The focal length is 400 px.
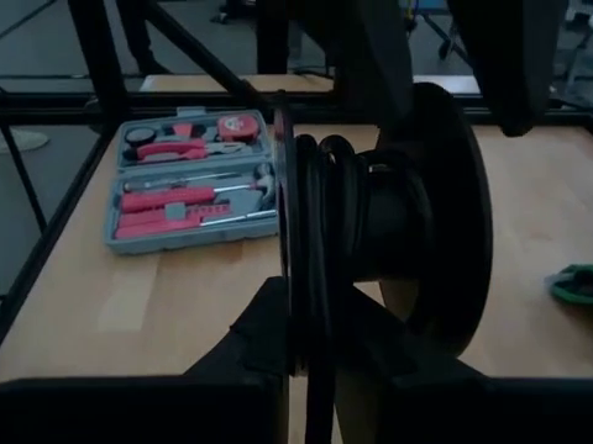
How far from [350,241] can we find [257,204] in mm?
370

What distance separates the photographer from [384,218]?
10.3 centimetres

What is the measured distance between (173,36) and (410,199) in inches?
21.05

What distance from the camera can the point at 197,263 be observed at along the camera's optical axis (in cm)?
41.5

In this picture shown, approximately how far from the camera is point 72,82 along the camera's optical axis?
102.61 inches

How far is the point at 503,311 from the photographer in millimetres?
391

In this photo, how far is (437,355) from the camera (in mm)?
65

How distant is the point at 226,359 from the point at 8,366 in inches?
14.22

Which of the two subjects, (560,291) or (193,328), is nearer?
(193,328)

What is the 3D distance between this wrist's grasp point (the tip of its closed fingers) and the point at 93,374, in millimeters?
291

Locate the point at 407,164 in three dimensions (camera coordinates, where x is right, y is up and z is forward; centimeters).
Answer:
(2.8, 1.5, 10.7)

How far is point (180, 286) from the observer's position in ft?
1.28

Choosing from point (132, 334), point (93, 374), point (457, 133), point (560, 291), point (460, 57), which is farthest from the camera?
point (460, 57)

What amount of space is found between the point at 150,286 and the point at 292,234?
33.8cm

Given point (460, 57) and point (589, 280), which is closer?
point (589, 280)

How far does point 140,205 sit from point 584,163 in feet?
1.98

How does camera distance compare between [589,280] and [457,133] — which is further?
[589,280]

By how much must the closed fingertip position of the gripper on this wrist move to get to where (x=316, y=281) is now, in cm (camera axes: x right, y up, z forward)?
(0.1, 0.7, -2.5)

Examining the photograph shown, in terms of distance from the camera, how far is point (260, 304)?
8.5cm

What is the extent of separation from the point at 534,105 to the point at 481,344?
308mm

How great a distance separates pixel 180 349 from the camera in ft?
1.12

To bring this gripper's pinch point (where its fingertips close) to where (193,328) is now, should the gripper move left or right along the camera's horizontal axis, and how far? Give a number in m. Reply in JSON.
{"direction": "left", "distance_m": 0.097}

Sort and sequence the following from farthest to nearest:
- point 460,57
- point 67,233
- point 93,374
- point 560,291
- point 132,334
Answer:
point 460,57
point 67,233
point 560,291
point 132,334
point 93,374

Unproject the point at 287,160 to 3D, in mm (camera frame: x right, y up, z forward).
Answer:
(-2, 14, 96)

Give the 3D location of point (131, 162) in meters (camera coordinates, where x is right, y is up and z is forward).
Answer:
(-0.218, 0.079, 0.514)

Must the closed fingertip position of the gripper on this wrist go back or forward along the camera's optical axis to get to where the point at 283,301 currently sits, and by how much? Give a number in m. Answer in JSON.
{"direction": "back", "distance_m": 0.023}

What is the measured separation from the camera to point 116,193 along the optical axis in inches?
18.01
